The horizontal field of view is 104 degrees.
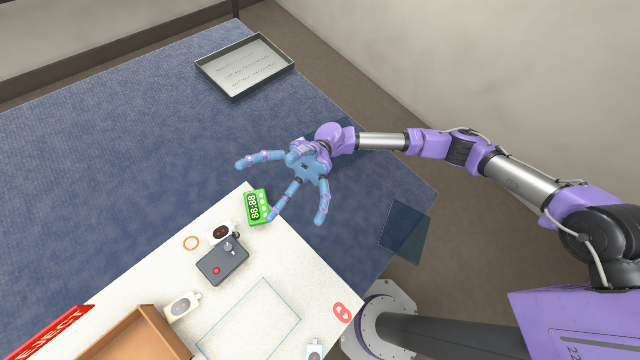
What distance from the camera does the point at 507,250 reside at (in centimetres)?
192.3

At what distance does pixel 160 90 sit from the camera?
3.546 ft

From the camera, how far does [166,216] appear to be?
2.865 feet

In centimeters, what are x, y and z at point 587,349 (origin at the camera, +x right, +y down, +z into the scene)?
(47.0, 29.8, 44.1)

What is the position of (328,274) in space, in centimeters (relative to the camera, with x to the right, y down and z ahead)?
(3.0, 33.3, 88.6)

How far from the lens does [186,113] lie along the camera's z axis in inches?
41.64

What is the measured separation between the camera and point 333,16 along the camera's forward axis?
229.5 cm

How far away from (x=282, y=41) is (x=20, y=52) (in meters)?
1.820

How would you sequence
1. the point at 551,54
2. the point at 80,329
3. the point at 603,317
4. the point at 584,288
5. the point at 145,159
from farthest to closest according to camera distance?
the point at 551,54
the point at 145,159
the point at 80,329
the point at 584,288
the point at 603,317

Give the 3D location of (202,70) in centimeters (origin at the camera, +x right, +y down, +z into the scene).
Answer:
(-52.2, -48.6, 111.6)

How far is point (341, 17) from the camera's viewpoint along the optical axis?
7.365ft

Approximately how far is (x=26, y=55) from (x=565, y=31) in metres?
3.219

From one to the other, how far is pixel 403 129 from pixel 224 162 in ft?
5.641

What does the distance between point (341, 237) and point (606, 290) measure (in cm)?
67.1

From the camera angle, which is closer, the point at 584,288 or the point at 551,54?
the point at 584,288

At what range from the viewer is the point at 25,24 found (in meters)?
1.513

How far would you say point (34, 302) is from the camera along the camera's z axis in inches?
28.05

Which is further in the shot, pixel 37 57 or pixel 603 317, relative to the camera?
pixel 37 57

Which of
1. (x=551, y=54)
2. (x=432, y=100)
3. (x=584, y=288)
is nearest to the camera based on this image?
(x=584, y=288)

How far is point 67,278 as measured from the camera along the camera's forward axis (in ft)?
2.458

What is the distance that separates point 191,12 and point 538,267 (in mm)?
3508

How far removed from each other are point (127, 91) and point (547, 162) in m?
2.579
